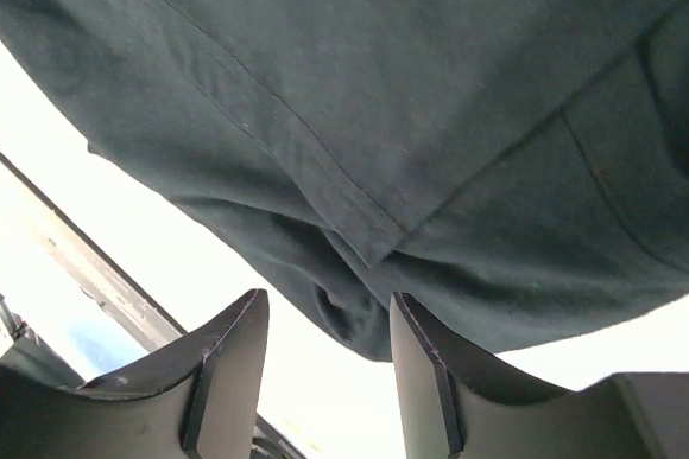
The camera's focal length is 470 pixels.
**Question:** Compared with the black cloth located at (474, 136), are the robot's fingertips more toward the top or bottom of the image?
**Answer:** The robot's fingertips are nearer the bottom of the image than the black cloth located at (474, 136).

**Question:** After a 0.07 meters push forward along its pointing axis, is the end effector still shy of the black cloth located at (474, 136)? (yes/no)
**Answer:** No.

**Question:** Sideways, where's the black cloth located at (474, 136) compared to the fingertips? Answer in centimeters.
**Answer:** Roughly 4.6 centimeters right.

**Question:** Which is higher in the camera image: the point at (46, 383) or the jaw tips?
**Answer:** The jaw tips are higher in the camera image.

